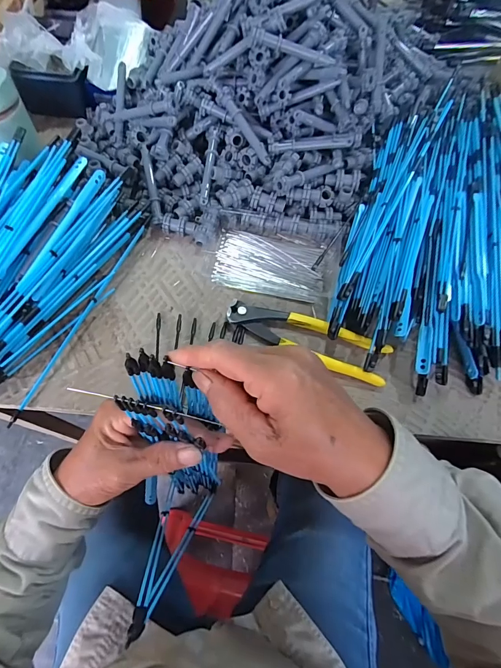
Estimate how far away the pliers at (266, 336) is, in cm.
37.1
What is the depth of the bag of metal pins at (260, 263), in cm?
42.5
